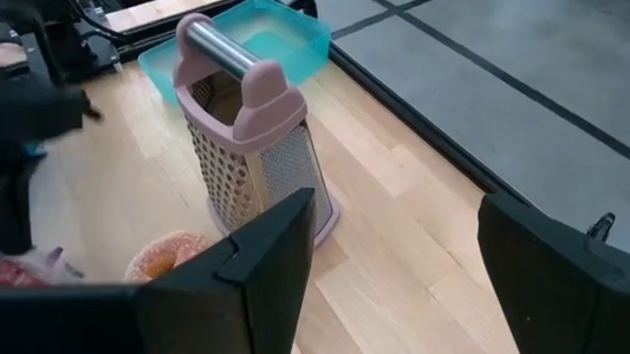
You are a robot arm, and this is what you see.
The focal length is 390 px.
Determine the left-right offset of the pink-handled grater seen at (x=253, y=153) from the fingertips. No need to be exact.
left by 4 inches
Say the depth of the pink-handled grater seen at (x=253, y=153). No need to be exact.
about 12 inches
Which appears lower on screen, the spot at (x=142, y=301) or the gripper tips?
the spot at (x=142, y=301)
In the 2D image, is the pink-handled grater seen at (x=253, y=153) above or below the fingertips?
above
